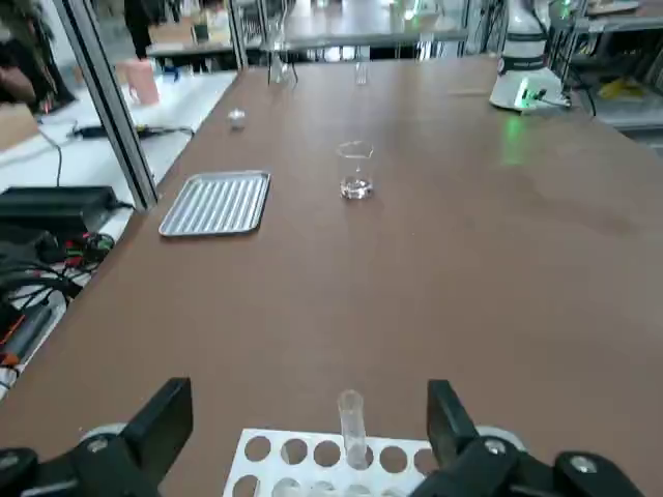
Question: Find the depth of pixel x=537, y=231.
Options: 1289 mm | 733 mm | 2265 mm | 3982 mm
Answer: 733 mm

Question: Give the depth of pixel x=239, y=90 relative to the camera.
Options: 1563 mm | 2206 mm
Answer: 1563 mm

Question: I'd like to know the distance between pixel x=537, y=231 and pixel x=448, y=234.
Options: 333 mm | 163 mm | 681 mm
Answer: 163 mm

Question: Compared with pixel x=380, y=196, is pixel x=298, y=358 farther from the camera?
Options: No | Yes
Answer: No

Question: Depth reading at pixel x=319, y=205?
Options: 846 mm | 415 mm | 592 mm
Answer: 846 mm

Question: I need to know: is pixel x=448, y=234 nearer the camera than pixel x=434, y=26 is?
Options: Yes | No
Answer: Yes

Question: need distance pixel x=380, y=196 to pixel x=239, y=90
Options: 987 mm | 529 mm | 1839 mm
Answer: 987 mm

